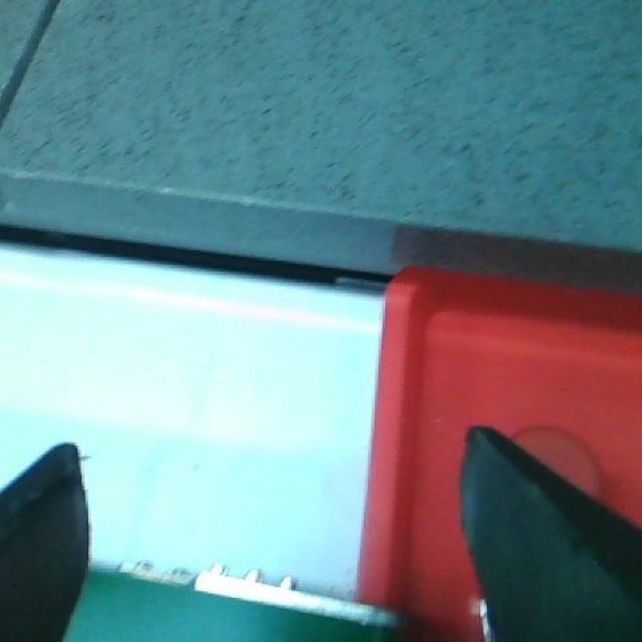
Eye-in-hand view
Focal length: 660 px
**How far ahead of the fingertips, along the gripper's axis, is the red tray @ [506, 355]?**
About 8.8 in

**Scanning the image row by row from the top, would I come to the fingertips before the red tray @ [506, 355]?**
No

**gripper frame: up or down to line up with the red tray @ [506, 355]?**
Down

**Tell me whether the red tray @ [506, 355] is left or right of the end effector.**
Right

